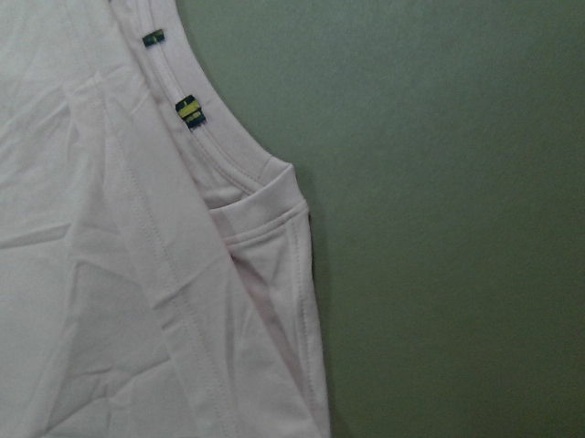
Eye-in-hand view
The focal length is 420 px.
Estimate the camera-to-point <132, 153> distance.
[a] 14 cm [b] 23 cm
[b]
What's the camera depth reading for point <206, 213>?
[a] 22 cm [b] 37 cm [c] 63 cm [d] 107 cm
[a]
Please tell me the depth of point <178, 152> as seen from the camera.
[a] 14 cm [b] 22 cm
[b]
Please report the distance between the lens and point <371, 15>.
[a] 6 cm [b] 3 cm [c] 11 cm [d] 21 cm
[d]
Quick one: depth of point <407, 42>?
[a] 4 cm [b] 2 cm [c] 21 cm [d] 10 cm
[c]
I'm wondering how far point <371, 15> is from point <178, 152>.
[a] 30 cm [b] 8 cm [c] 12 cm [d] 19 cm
[c]
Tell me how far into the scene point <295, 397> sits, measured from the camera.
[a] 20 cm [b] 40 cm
[a]
